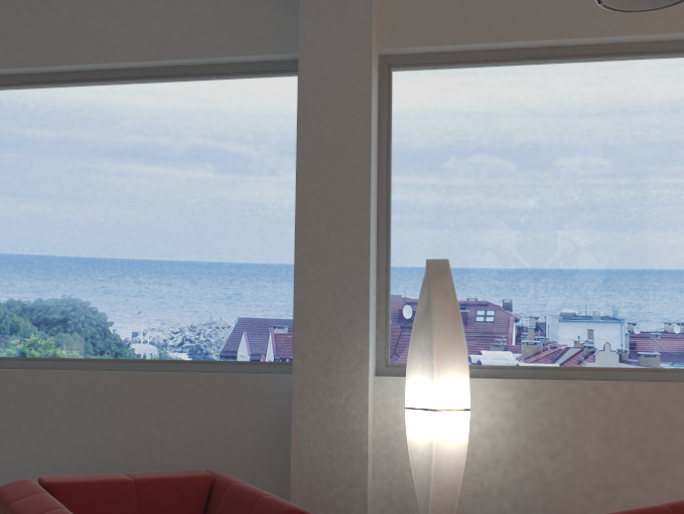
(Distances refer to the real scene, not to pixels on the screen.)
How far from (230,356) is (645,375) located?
87.6 inches

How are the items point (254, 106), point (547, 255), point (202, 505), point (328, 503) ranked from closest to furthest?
point (202, 505), point (328, 503), point (547, 255), point (254, 106)

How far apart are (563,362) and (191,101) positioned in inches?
102

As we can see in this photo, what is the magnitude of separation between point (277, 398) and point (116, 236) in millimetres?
1384

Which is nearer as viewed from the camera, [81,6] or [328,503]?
[328,503]

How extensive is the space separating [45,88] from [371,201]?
7.29 feet

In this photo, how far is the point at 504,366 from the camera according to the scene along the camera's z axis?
4.71 m

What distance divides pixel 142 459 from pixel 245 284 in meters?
1.13

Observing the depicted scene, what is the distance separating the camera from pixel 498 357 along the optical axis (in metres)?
4.74

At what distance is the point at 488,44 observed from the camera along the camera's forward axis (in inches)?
191

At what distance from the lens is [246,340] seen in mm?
4964

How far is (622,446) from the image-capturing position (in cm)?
447

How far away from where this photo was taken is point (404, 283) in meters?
4.86

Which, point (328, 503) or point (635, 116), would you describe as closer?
point (328, 503)

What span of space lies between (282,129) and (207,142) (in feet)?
1.48

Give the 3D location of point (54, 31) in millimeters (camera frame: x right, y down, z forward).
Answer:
(-1729, -1353, 5247)

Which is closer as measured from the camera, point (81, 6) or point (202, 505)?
point (202, 505)

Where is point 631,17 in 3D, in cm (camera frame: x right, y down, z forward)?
(152, -126, 473)

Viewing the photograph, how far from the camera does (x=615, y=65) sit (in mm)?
4838

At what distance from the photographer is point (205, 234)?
5.08m

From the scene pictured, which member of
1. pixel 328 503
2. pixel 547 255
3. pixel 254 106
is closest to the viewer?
pixel 328 503

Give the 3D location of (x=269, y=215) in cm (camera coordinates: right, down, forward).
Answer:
(-42, -24, 503)

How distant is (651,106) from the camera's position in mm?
4783
